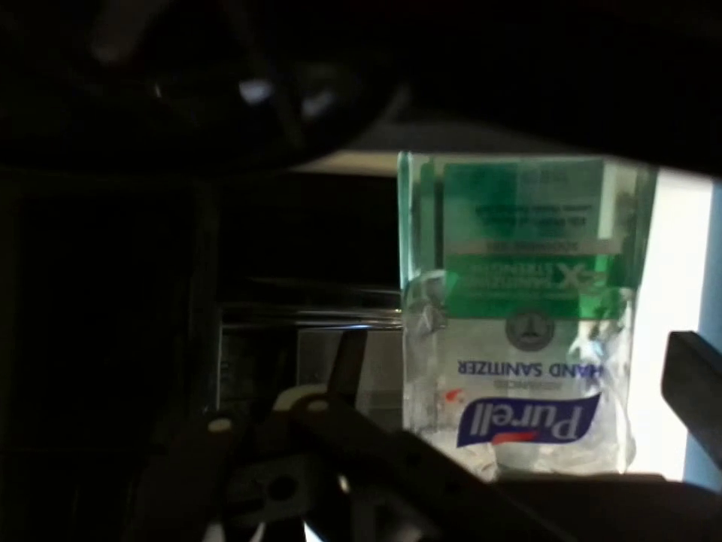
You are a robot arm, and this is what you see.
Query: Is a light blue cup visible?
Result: No.
Query: Between point column 505, row 231 and point column 329, row 165, which is nearer the lens?
Result: Point column 505, row 231.
Query: Point to the bottle, then give the depth in cm.
Result: column 522, row 301, 12cm
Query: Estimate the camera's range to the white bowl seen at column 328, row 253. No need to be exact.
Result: I don't see the white bowl anywhere in the frame.
